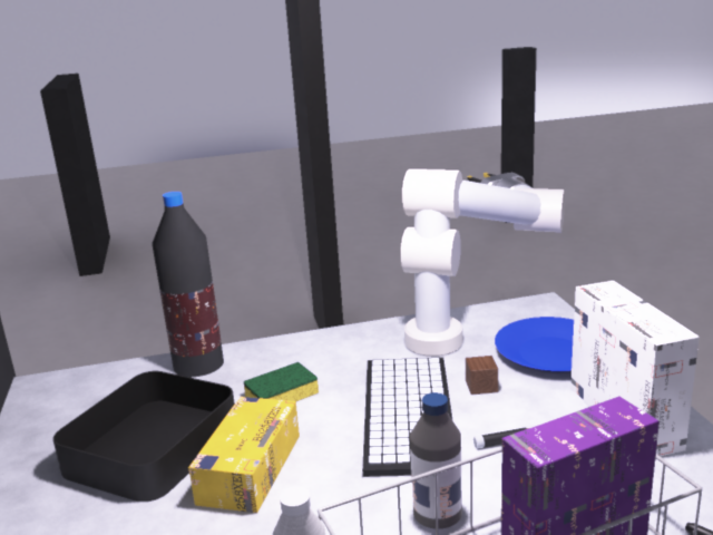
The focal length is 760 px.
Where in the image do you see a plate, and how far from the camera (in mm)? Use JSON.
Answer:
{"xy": [538, 342], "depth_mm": 1334}

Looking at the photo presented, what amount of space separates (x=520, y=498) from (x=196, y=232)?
705mm

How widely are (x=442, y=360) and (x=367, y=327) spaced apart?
21.1cm

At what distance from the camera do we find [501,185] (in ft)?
4.913

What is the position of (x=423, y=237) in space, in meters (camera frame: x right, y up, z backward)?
(0.112, 0.049, -1.270)

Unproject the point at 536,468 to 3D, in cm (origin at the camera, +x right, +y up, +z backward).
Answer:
(16.9, -18.9, -71.6)

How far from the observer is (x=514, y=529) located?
779 millimetres

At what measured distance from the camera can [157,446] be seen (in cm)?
111.6

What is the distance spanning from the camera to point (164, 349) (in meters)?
2.724

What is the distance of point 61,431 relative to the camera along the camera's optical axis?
1.077 m

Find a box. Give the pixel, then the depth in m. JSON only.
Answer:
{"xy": [634, 359], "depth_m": 1.006}

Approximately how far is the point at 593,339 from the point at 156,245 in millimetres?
692

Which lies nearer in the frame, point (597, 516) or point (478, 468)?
point (597, 516)

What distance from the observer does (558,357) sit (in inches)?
50.48

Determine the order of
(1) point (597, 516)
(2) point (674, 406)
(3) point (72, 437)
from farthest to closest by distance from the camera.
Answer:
(3) point (72, 437)
(2) point (674, 406)
(1) point (597, 516)

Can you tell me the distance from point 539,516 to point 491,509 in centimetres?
21.8

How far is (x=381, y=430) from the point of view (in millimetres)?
1097

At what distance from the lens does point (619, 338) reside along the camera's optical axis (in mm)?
1033
